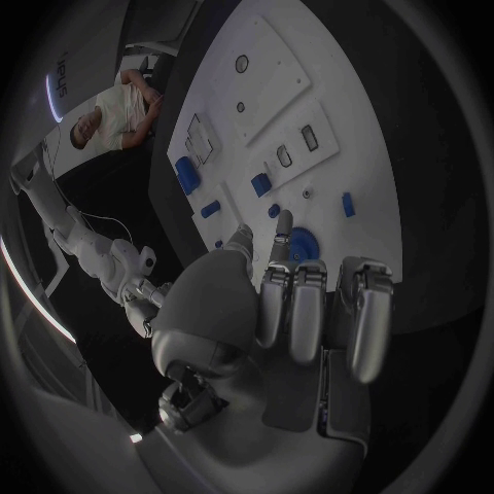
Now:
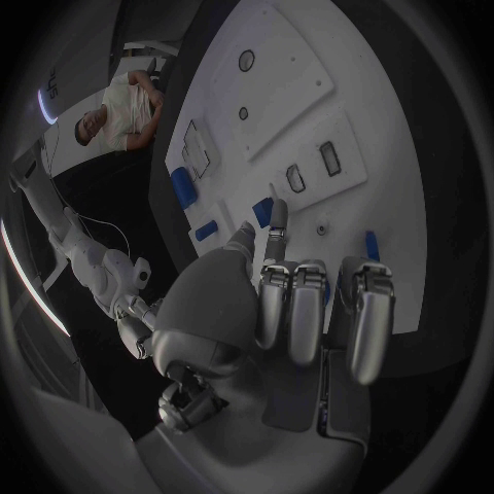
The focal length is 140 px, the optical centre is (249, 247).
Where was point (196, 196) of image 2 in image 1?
[198, 181]
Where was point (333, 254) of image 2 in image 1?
[319, 215]
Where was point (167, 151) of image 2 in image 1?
[169, 144]
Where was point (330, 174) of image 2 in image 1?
[310, 149]
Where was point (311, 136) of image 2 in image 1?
[294, 122]
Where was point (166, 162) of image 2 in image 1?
[168, 154]
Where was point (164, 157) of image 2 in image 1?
[166, 150]
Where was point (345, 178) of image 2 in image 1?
[322, 151]
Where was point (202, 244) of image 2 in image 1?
[206, 222]
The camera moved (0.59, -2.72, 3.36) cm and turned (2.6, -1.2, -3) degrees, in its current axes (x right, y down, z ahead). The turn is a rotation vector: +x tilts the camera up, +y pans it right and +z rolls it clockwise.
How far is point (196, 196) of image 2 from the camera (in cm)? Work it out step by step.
Same point in image 1: (198, 181)
Lens distortion: too large to triangulate
Depth by eye ≈ 25.4 cm
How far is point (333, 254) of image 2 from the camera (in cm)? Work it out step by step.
Same point in image 1: (319, 215)
Lens distortion: too large to triangulate
Depth by eye ≈ 13.5 cm
